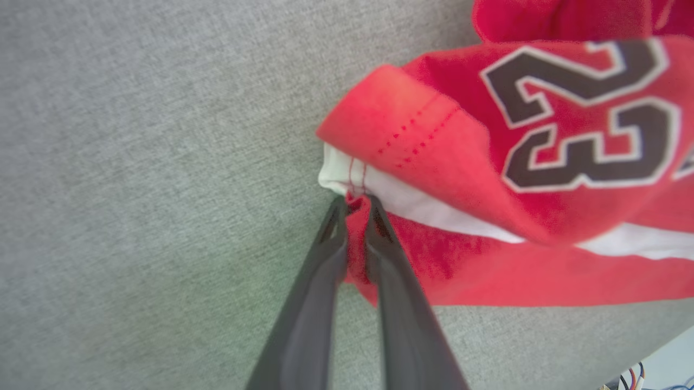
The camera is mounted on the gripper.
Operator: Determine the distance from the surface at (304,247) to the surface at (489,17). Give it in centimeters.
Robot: 10.0 cm
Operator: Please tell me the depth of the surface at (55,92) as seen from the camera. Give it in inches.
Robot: 3.3 in
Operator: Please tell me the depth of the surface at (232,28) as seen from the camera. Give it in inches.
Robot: 3.4 in
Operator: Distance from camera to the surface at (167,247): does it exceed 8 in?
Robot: no
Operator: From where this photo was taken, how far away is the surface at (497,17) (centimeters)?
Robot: 8.5 cm
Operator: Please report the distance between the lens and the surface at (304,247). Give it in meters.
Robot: 0.098 m
